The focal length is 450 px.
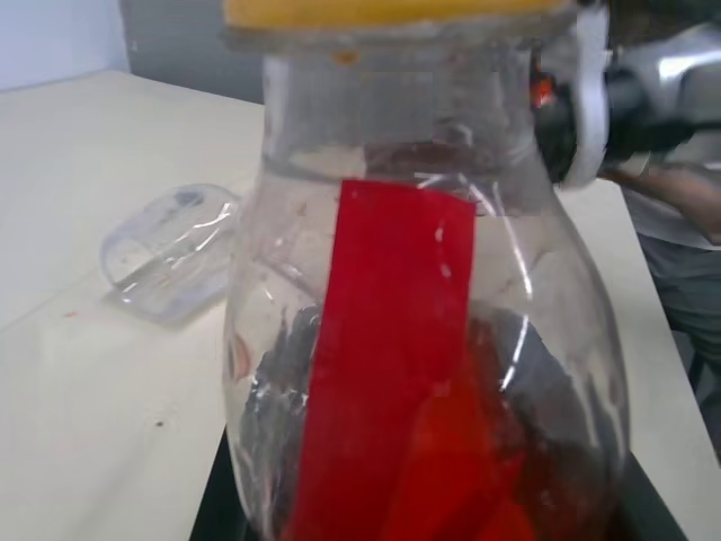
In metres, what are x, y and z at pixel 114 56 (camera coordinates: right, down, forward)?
(-0.409, -0.358, 0.728)

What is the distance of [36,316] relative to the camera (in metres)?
0.256

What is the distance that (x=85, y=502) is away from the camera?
176mm

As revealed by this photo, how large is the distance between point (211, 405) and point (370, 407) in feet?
0.586

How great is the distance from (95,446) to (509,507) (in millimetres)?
194

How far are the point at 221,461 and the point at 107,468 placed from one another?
0.490 ft

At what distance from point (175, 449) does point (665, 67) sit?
1.001 ft

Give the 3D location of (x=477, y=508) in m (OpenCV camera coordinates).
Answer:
(0.017, 0.035, 0.065)

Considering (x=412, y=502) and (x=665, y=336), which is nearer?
(x=412, y=502)

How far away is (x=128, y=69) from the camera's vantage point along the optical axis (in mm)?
751

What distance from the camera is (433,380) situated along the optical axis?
68mm

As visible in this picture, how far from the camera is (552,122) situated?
23.2 centimetres

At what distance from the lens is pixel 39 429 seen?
198 mm

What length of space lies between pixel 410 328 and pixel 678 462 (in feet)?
0.756

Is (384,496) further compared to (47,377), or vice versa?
(47,377)

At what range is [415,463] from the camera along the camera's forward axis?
6.5 cm

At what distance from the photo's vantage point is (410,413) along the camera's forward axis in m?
0.066

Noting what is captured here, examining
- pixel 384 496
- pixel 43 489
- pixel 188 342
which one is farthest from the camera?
pixel 188 342

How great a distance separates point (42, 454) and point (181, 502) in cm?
6.6

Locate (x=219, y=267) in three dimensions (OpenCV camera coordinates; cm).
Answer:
(-9.6, -0.3, 30.2)

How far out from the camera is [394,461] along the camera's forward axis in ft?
0.212

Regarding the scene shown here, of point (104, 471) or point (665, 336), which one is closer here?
point (104, 471)

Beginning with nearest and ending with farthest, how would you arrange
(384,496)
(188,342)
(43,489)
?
(384,496) < (43,489) < (188,342)
